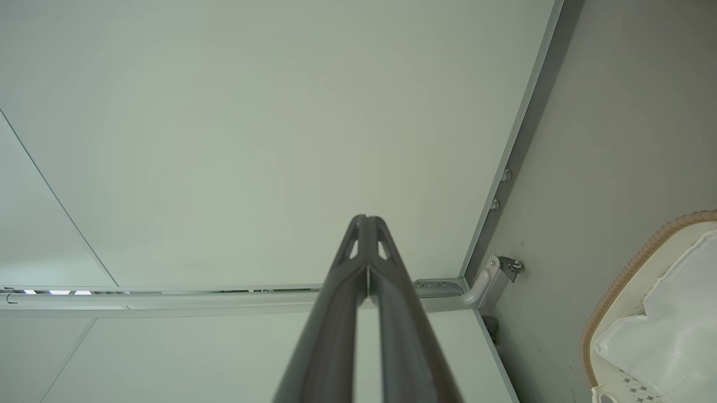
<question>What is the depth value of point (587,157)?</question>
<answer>51.0 centimeters</answer>
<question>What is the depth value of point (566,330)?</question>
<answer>55.7 centimeters</answer>
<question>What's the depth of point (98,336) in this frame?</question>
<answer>67.7 centimeters</answer>
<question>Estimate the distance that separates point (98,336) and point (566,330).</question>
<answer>111.5 centimeters</answer>
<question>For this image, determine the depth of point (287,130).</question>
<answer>59.9 centimeters</answer>
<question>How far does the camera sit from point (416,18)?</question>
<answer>49.7 centimeters</answer>
